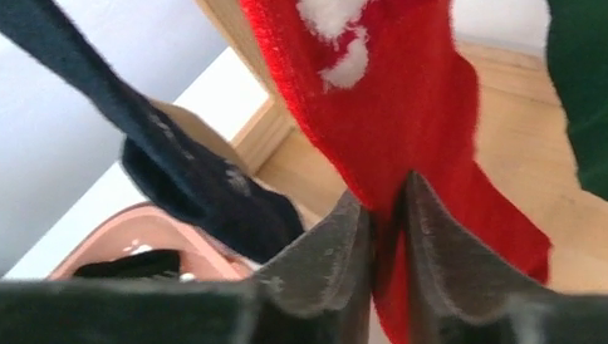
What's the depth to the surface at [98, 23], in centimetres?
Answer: 80cm.
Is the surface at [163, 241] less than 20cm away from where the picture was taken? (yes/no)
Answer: No.
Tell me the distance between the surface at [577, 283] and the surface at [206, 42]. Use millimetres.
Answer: 693mm.
